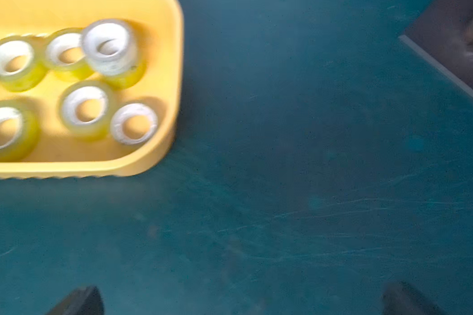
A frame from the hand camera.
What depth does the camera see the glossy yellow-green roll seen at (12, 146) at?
25.2 cm

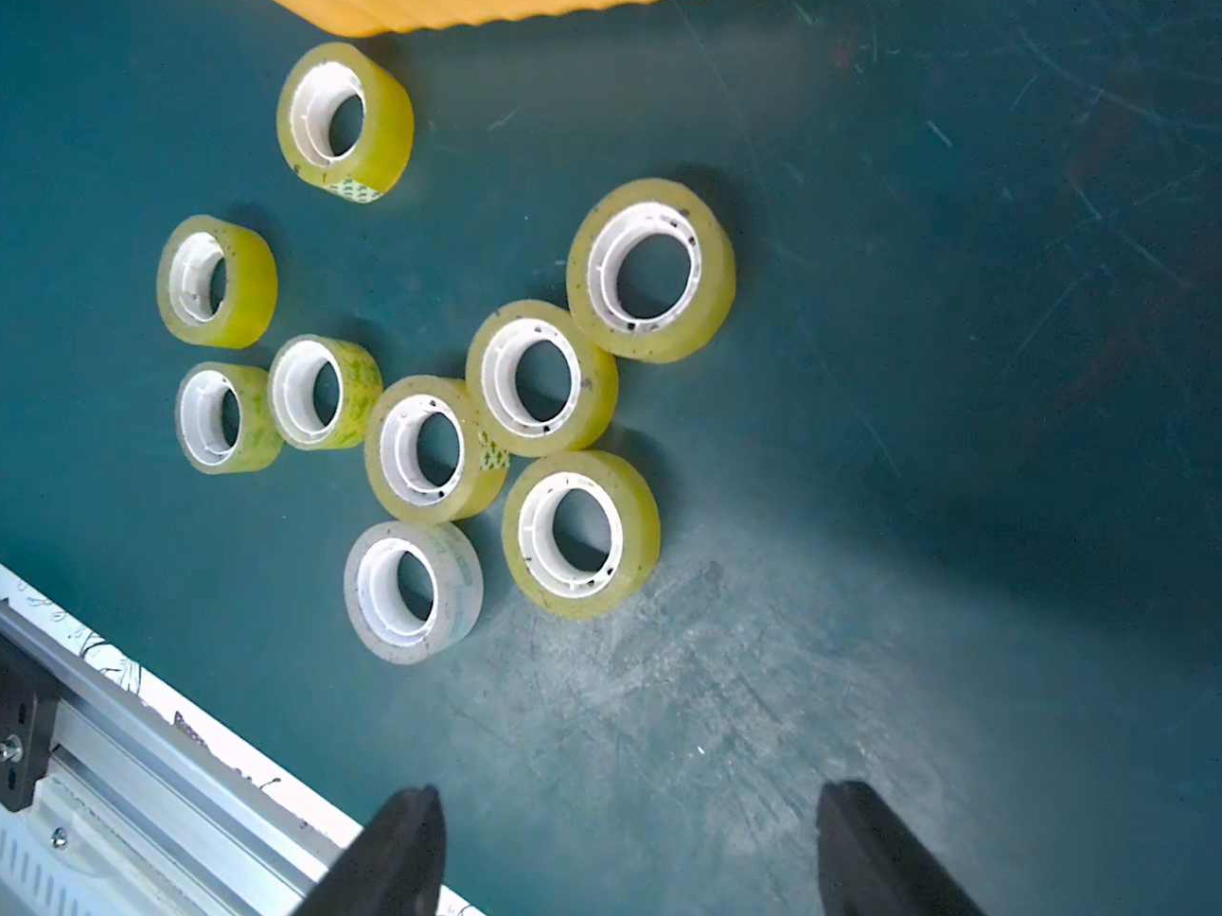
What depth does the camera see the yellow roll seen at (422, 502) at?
21.9 cm

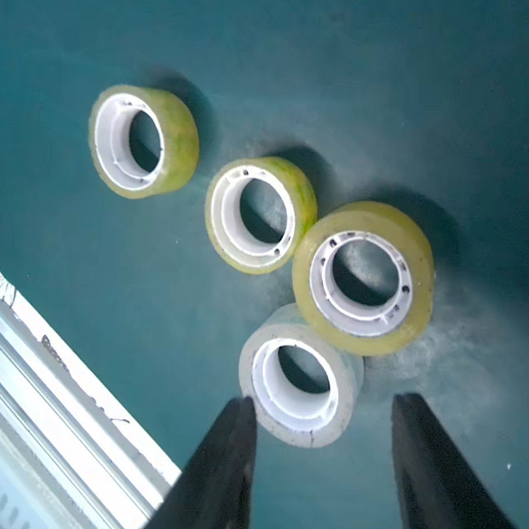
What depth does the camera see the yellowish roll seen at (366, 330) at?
13.5 cm

